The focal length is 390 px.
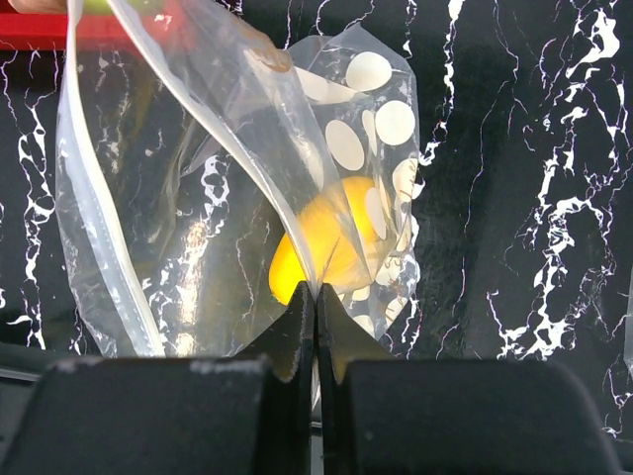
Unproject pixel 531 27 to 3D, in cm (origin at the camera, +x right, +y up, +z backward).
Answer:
(17.6, 17.8, -31.8)

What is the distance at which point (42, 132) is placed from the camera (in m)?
0.336

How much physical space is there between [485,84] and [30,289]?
1.461 feet

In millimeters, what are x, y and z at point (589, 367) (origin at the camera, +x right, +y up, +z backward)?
(250, -116, -354)

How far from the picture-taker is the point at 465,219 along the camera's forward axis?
0.339 meters

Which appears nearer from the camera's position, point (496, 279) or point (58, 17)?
point (58, 17)

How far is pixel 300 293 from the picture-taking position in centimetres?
13.1

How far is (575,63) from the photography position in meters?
0.321

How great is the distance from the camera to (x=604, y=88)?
0.323 meters

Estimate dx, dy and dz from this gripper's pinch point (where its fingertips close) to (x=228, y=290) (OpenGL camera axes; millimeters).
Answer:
(-81, -25, -202)

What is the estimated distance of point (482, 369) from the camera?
0.034 m

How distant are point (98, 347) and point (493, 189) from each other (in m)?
0.387

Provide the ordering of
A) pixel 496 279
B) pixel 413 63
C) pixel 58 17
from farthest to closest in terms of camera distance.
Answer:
pixel 496 279 > pixel 413 63 > pixel 58 17

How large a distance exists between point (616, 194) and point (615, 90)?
0.087 m

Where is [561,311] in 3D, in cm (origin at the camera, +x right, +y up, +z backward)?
(21.8, -6.3, -34.8)

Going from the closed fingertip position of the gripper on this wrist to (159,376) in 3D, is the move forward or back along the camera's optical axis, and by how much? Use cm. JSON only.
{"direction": "back", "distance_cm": 11.6}

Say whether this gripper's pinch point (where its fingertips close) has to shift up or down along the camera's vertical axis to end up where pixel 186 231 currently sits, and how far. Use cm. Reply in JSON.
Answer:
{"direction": "up", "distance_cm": 2.9}

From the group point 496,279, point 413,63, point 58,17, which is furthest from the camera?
point 496,279

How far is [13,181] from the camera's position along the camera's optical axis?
0.341 meters

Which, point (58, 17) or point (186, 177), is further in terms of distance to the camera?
point (186, 177)

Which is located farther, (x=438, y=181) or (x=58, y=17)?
(x=438, y=181)

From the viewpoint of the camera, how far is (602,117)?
32.6 centimetres

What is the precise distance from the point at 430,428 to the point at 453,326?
34.6 centimetres

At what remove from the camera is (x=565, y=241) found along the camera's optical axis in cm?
34.0

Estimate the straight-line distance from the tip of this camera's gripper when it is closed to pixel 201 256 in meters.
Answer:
0.225

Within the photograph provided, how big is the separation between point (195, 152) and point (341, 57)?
0.147 metres
